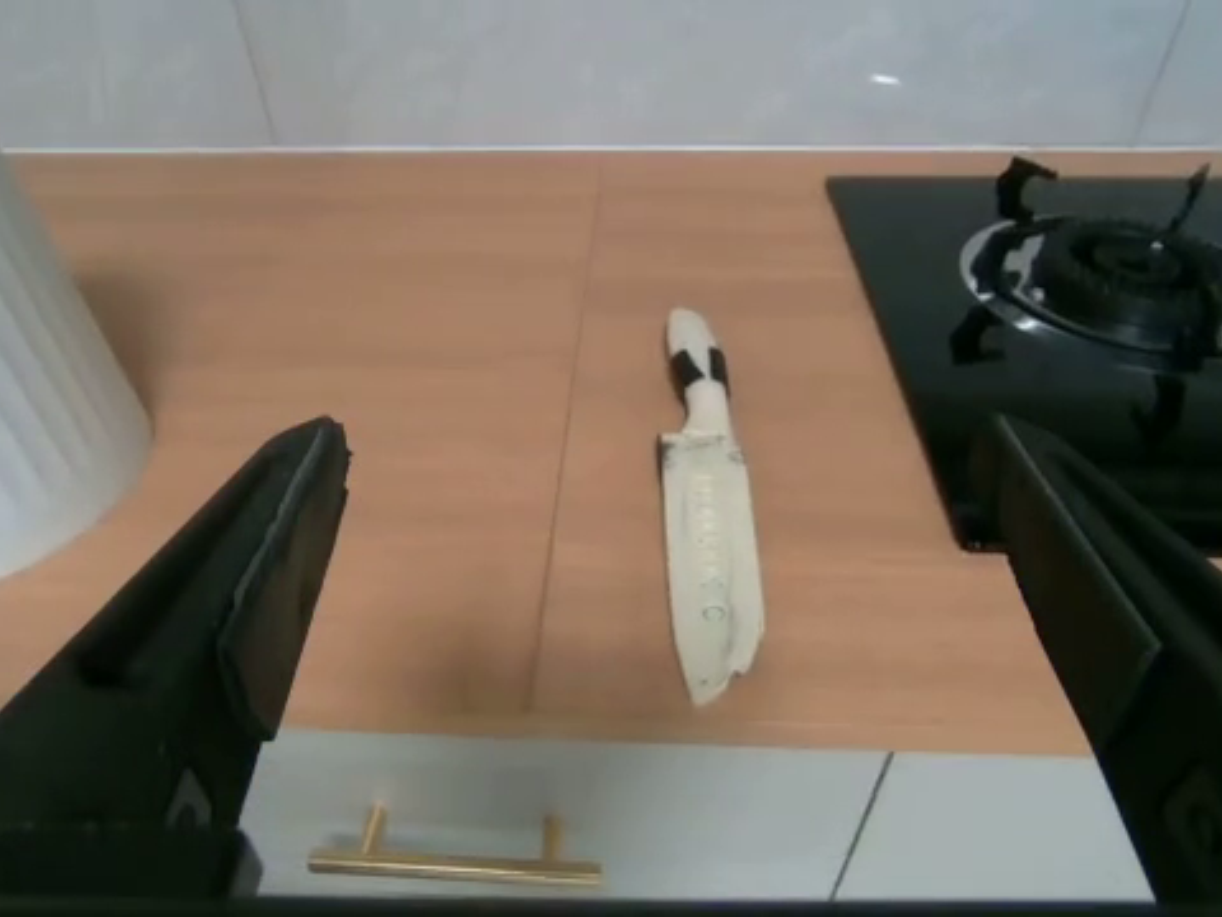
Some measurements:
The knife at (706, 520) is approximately 0.042 m in width.
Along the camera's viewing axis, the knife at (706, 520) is 0.388 m out.
